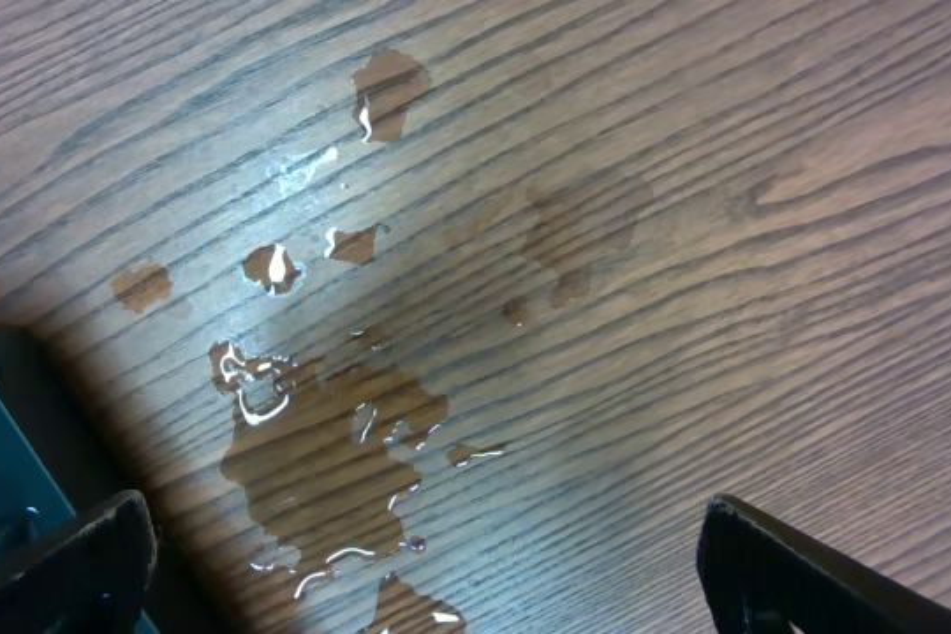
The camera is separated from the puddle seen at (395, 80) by 188mm.
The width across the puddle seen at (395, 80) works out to 20mm.
